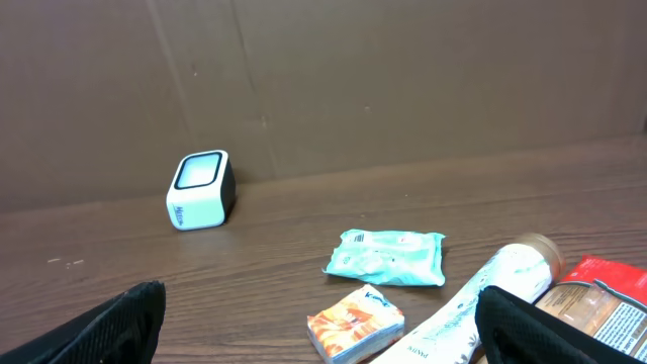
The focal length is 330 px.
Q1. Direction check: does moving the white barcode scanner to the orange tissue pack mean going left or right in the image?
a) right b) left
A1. a)

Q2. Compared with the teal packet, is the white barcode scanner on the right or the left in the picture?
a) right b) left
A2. b)

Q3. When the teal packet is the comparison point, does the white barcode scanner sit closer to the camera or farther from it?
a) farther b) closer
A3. a)

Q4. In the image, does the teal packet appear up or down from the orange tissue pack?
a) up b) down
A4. a)

